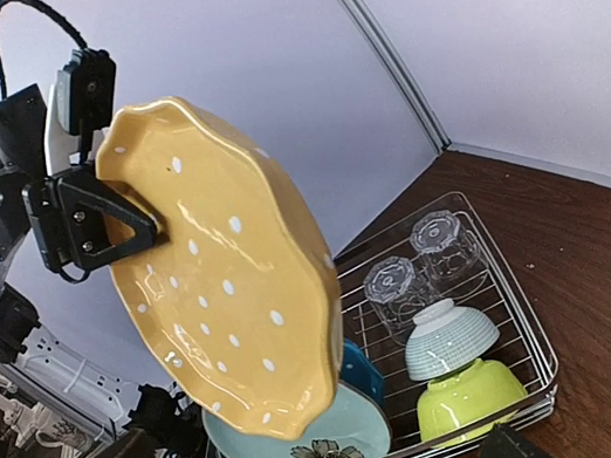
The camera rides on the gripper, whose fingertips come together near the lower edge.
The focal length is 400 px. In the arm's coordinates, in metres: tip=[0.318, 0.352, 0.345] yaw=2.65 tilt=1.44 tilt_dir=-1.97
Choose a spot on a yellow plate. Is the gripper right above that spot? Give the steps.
Yellow plate: pixel (231, 301)
Where the gripper would land: below the image
Gap right in the image ≈ -0.057 m
Gap up in the image ≈ 0.103 m
Image right, in the arm's axes = (cos(yaw), sin(yaw)) = (cos(2.65), sin(2.65)) = (-0.882, 0.472)
Image up, in the arm's axes = (-sin(yaw), cos(yaw)) = (-0.472, -0.882)
Move = gap right × image right + gap up × image up = -0.057 × (-0.882, 0.472) + 0.103 × (-0.472, -0.882) = (0.002, -0.118) m
Goal = tip + move = (0.318, 0.352) + (0.002, -0.118) = (0.320, 0.234) m
Length of the move = √(0.002² + (-0.118)²) = 0.118 m
Lined up (within 0.02 m)? 0.118 ≥ 0.02, so no
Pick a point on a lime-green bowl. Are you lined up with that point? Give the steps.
Lime-green bowl: pixel (460, 398)
Where the gripper would land: below the image
Gap right in the image ≈ -0.003 m
Gap up in the image ≈ 0.137 m
Image right, in the arm's axes = (cos(yaw), sin(yaw)) = (cos(2.65), sin(2.65)) = (-0.882, 0.472)
Image up, in the arm's axes = (-sin(yaw), cos(yaw)) = (-0.472, -0.882)
Move = gap right × image right + gap up × image up = -0.003 × (-0.882, 0.472) + 0.137 × (-0.472, -0.882) = (-0.062, -0.122) m
Goal = tip + move = (0.318, 0.352) + (-0.062, -0.122) = (0.256, 0.230) m
Length of the move = √((-0.062)² + (-0.122)²) = 0.137 m
Lined up (within 0.02 m)? 0.137 ≥ 0.02, so no
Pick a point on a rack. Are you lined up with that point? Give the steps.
Rack: pixel (493, 292)
Where the gripper would land: below the image
Gap right in the image ≈ 0.064 m
Gap up in the image ≈ 0.315 m
Image right, in the arm's axes = (cos(yaw), sin(yaw)) = (cos(2.65), sin(2.65)) = (-0.882, 0.472)
Image up, in the arm's axes = (-sin(yaw), cos(yaw)) = (-0.472, -0.882)
Move = gap right × image right + gap up × image up = 0.064 × (-0.882, 0.472) + 0.315 × (-0.472, -0.882) = (-0.205, -0.248) m
Goal = tip + move = (0.318, 0.352) + (-0.205, -0.248) = (0.113, 0.104) m
Length of the move = √((-0.205)² + (-0.248)²) = 0.322 m
Lined up (within 0.02 m)? 0.322 ≥ 0.02, so no
